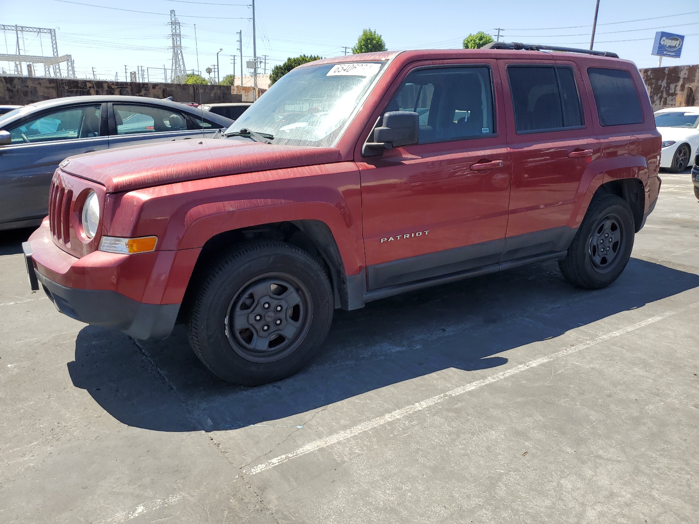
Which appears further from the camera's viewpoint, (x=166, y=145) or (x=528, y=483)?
(x=166, y=145)

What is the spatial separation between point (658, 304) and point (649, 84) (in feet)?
83.2

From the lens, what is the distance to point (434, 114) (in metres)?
3.88

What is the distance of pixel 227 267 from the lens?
303cm

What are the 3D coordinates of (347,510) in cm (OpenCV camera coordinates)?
(-1, 102, 231)

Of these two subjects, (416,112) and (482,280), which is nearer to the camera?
(416,112)

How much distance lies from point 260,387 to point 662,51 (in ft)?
292

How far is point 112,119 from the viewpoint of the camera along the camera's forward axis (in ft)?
22.0

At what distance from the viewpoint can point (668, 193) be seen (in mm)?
10836

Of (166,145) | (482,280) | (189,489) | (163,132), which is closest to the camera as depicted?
(189,489)

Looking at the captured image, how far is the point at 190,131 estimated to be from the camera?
7.10m

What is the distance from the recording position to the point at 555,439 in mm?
2816

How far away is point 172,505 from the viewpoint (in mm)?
2332

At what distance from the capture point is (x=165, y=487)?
2.44m

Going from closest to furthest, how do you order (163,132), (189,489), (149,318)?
1. (189,489)
2. (149,318)
3. (163,132)

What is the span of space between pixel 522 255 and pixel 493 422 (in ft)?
6.18

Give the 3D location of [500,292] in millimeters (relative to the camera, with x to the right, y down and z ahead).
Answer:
(1350, 275, 5016)

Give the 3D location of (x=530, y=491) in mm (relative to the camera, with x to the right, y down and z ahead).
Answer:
(781, 993, 2432)

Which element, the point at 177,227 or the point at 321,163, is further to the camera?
the point at 321,163

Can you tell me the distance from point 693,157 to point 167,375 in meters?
14.7

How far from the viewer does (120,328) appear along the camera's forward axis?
2.98 m

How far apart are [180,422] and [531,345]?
238cm

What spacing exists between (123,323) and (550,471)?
223cm
